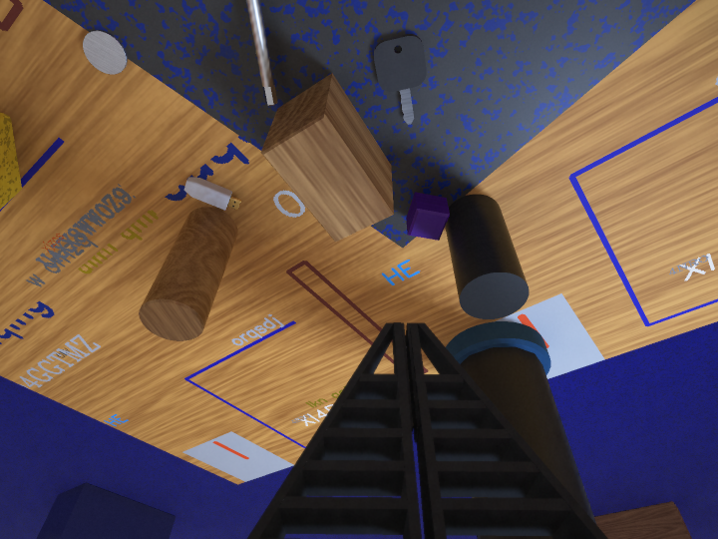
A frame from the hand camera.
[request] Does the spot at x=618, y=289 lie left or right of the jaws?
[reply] Aligning the TCP with the spot at x=618, y=289 requires a shift to the right.
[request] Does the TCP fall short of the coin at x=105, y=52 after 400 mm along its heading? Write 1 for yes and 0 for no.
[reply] 0
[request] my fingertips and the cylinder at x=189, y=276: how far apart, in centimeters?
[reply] From the fingertips, the distance to the cylinder at x=189, y=276 comes to 18.7 cm.
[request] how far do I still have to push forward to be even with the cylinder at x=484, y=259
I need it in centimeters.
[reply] Counting only the direction the gripper points, the cylinder at x=484, y=259 is ahead of the jaw tips by 12.1 cm.
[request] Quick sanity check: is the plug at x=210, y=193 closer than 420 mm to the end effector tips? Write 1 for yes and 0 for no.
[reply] 1
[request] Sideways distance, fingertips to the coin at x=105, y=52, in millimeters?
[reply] The side-to-side move that centers the gripper on the coin at x=105, y=52 is 145 mm to the left.
